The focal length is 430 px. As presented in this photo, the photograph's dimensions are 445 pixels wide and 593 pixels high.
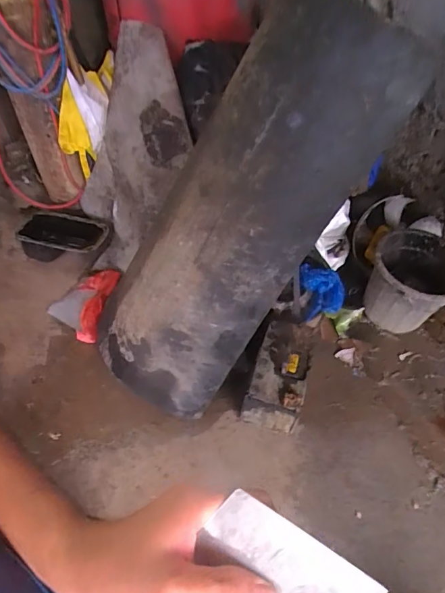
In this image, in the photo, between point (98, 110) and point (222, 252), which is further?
point (98, 110)

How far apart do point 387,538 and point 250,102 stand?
3.803 feet

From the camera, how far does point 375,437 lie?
1299 millimetres

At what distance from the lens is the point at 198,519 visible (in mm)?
250

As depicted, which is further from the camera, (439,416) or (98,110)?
(98,110)

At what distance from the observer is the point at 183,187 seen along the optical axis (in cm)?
110.8

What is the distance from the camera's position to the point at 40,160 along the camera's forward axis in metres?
1.770

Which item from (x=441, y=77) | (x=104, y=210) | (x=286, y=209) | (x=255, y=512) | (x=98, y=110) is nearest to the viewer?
(x=255, y=512)

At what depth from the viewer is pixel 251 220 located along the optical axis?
0.976m

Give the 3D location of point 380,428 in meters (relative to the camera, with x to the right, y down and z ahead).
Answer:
(0.496, 0.415, 1.323)

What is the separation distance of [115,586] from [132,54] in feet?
4.917

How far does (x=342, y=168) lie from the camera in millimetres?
872

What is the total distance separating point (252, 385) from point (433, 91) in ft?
3.503

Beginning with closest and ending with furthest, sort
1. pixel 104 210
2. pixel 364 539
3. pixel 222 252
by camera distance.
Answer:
pixel 222 252 < pixel 364 539 < pixel 104 210

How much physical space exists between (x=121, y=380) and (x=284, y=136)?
893 millimetres

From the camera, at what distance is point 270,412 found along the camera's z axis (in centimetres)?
120.9

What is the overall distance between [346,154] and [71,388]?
3.664 ft

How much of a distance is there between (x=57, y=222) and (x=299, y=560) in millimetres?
1779

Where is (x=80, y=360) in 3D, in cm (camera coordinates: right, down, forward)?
(-48.9, 22.3, 147.8)

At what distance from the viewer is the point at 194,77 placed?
135.3 centimetres

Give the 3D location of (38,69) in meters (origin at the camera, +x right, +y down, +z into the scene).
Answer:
(-0.601, -0.737, 1.448)

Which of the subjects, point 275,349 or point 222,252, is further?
point 275,349

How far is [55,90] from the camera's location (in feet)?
4.733
